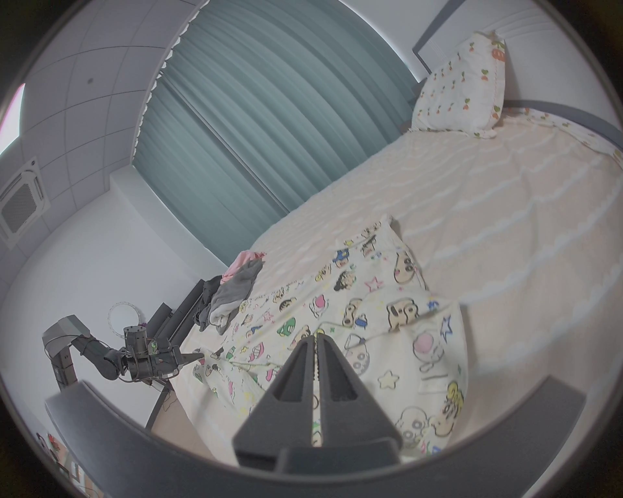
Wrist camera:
Prompt: which one is more distant pixel column 278, row 184 or pixel column 225, row 293
Response: Pixel column 278, row 184

Prompt: distance from camera to pixel column 210, row 343? Use inches.
Response: 21.2 in

Prompt: What's the camera depth reading for pixel column 424, row 218? Use inches.
Response: 10.5 in

Prompt: hey which is further back, pixel column 168, row 186 or pixel column 230, row 276
Response: Pixel column 168, row 186

